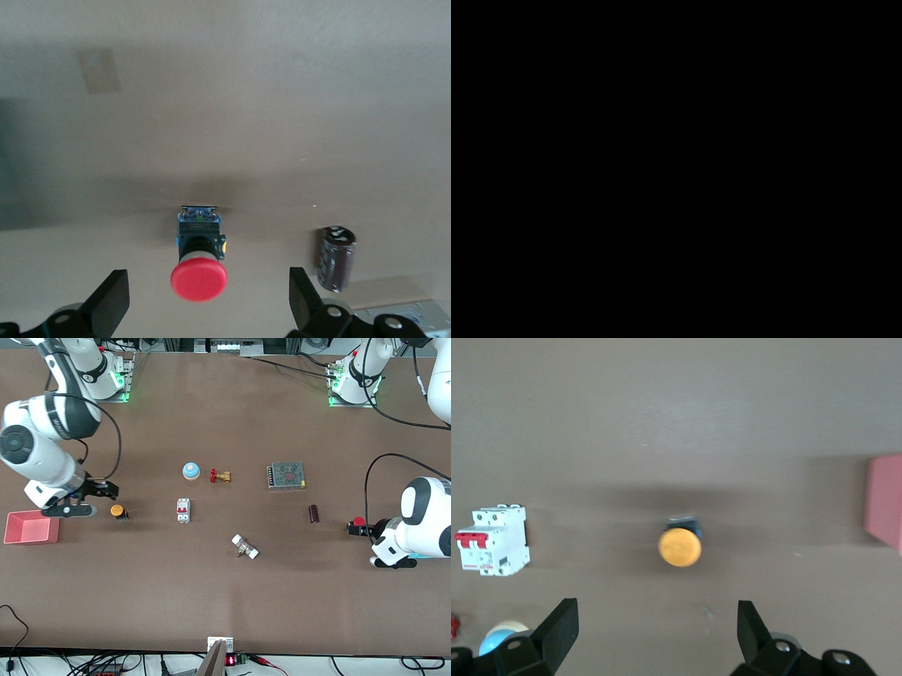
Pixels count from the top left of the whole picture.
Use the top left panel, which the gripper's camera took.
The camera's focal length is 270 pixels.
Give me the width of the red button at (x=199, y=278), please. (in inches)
1.5 in
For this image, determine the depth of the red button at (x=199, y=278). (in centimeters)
18.7 cm
